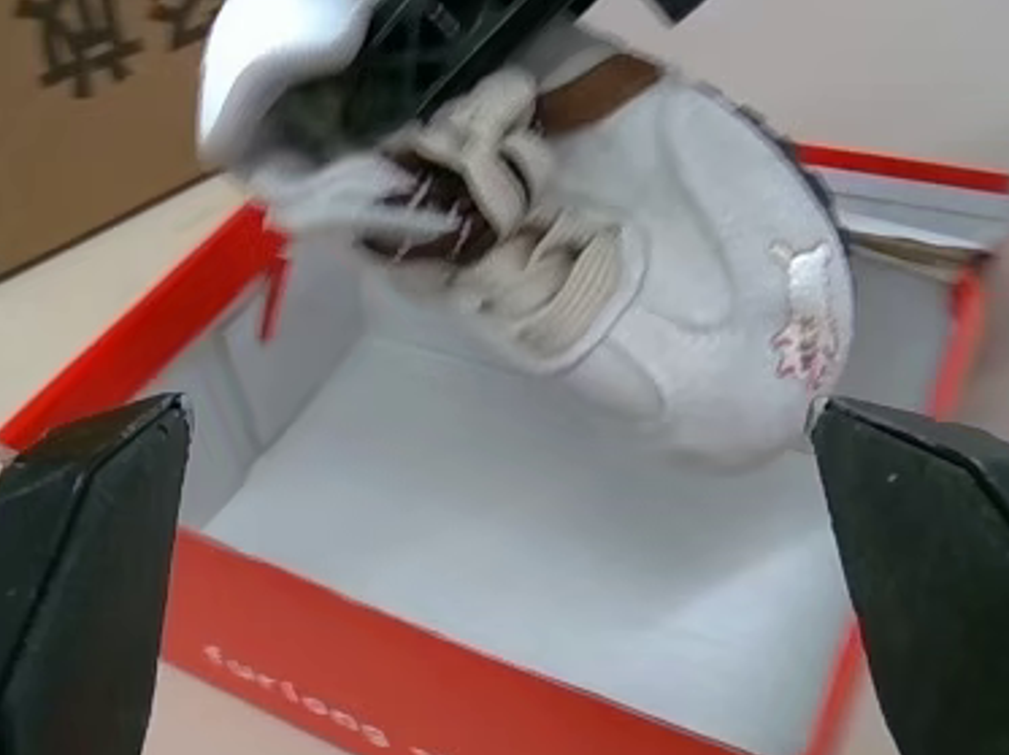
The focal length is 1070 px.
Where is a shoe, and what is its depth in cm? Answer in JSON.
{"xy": [612, 223], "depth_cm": 20.5}
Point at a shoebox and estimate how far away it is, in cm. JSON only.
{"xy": [582, 634], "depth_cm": 27.4}
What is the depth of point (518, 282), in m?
0.207
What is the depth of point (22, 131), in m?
0.430
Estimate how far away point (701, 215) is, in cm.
20.4
